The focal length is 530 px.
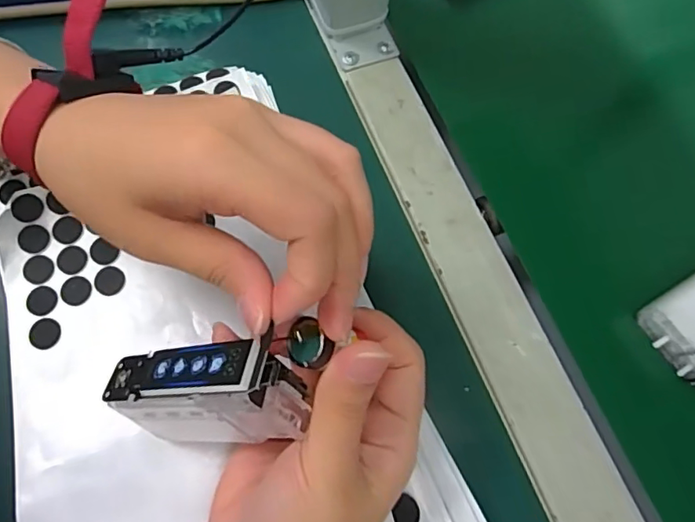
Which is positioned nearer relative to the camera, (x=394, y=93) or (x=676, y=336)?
(x=676, y=336)

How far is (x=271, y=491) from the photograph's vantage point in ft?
0.635

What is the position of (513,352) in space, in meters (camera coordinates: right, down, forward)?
(0.083, 0.045, 0.295)

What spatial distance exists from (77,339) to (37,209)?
71 mm

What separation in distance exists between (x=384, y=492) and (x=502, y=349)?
0.117 metres

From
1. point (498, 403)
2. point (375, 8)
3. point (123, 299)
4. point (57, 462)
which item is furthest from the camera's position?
point (375, 8)

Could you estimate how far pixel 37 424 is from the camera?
0.781 ft

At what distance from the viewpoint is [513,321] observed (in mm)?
298

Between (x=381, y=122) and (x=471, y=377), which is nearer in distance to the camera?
(x=471, y=377)

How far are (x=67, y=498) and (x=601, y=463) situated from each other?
250 mm

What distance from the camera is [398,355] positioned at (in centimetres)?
21.3

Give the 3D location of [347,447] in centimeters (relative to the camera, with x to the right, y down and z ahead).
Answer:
(-0.1, 6.1, 18.7)

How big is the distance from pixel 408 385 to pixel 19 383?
0.583ft

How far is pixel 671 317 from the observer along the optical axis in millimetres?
292

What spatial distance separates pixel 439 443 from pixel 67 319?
0.611 feet

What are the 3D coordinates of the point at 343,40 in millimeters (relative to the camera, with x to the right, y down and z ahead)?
(-3, -145, 337)

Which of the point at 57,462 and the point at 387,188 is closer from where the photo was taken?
the point at 57,462

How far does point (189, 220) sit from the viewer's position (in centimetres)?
17.0

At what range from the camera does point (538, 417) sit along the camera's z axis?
28.8 cm

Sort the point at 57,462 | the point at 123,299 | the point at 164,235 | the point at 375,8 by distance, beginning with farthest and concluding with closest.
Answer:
the point at 375,8 > the point at 123,299 > the point at 57,462 > the point at 164,235

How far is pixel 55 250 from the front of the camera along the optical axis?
0.262m

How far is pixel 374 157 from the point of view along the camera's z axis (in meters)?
0.318

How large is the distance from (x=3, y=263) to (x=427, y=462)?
0.225 metres
